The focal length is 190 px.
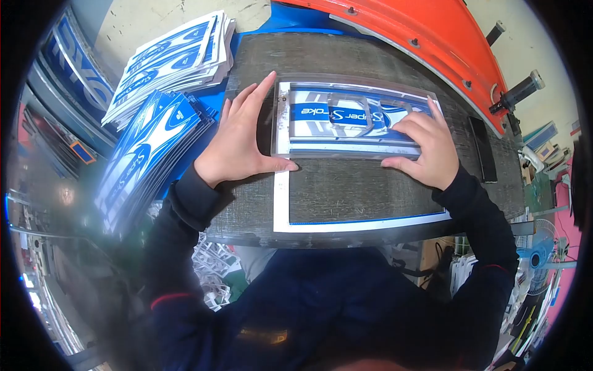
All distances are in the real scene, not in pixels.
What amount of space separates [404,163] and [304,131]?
0.156 meters

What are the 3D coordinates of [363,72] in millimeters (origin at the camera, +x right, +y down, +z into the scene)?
(130, -218, 309)

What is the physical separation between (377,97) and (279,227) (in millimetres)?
257

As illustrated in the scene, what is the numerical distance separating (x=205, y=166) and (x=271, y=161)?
3.47 inches

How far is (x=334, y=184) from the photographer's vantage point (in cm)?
26.9

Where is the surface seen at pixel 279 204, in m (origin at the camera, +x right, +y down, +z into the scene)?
(-0.024, 0.028, 0.259)

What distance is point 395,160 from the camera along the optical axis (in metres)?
0.250

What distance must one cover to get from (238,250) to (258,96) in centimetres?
52.6

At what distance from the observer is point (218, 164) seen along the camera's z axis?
0.221 m

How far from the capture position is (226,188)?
261 mm

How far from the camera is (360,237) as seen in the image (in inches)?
9.93

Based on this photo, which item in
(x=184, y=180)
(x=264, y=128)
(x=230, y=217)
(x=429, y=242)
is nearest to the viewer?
(x=184, y=180)

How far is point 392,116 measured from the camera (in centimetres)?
29.0

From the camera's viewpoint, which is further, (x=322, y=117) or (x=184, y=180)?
(x=322, y=117)

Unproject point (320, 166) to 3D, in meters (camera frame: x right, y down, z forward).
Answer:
(0.034, -0.025, 0.273)

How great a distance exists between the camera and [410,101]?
28.0cm

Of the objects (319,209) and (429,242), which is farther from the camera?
(429,242)

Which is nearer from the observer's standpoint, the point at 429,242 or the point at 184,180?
the point at 184,180

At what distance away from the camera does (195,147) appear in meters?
0.291

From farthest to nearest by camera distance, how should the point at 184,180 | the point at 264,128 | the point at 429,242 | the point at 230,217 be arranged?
the point at 429,242 → the point at 264,128 → the point at 230,217 → the point at 184,180

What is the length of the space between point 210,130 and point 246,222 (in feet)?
0.568

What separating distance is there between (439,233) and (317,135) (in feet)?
0.892

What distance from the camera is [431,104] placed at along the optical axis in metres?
0.226
